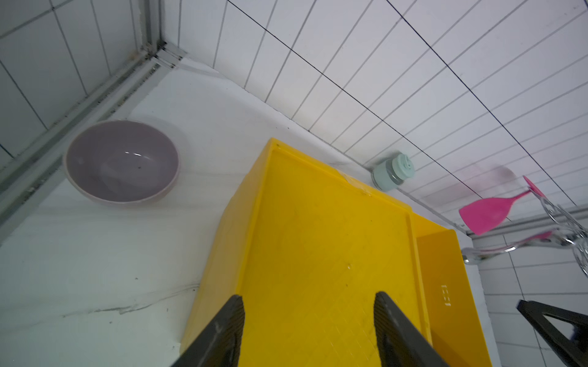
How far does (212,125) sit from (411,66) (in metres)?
0.41

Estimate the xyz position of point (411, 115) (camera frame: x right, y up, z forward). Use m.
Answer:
(0.256, 0.153, 0.491)

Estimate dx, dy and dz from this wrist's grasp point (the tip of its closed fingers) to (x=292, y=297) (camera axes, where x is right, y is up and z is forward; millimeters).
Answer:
(-8, -27, 56)

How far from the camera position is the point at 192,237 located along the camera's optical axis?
1.058 feet

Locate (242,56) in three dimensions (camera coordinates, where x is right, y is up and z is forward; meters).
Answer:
(-0.135, 0.263, 0.453)

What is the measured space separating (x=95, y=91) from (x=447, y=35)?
615 millimetres

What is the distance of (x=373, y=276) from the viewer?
200mm

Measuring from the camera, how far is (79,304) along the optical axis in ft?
0.79

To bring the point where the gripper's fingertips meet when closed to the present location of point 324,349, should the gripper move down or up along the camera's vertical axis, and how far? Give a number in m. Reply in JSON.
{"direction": "down", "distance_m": 0.062}

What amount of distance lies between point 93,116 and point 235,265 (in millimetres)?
386

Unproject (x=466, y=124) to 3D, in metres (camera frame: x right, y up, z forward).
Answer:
(0.381, 0.132, 0.483)

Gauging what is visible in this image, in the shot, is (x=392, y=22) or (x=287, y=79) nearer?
(x=392, y=22)

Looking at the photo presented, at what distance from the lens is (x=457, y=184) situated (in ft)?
2.12

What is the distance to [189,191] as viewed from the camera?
345mm

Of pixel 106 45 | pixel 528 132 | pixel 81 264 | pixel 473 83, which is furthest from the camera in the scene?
pixel 528 132

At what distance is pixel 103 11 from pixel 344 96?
441mm

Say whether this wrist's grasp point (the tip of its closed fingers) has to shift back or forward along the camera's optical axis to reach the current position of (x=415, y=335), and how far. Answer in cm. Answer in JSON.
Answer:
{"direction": "back", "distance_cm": 2.6}

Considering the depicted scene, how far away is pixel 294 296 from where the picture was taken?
0.498ft

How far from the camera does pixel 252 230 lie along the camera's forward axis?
147 millimetres

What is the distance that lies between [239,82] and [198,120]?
16.2cm

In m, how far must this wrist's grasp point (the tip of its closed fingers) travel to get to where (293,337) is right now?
0.07

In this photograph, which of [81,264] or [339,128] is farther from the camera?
[339,128]

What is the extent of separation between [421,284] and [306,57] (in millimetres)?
425

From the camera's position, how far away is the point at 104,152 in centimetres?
27.9

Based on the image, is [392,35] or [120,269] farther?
[392,35]

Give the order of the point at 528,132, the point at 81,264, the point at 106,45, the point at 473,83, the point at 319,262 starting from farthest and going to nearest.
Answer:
the point at 528,132, the point at 473,83, the point at 106,45, the point at 81,264, the point at 319,262

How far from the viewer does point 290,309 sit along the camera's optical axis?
0.15 meters
